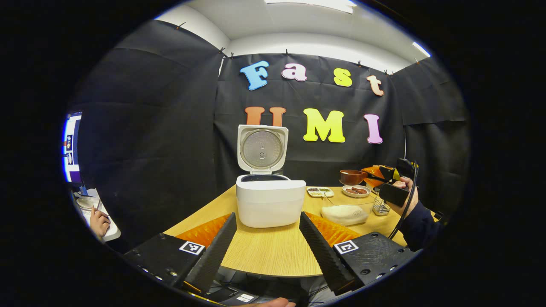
What is the true 3D distance from the surface at (232,77) to the surface at (302,190)?

44.9 in

what depth is the surface at (341,195) at

26.6 in

Is the surface at (232,77) more distant from the camera than 23 in?

yep

Find the depth of the surface at (300,88).

37.3 in

depth of the surface at (309,112)

37.8 in

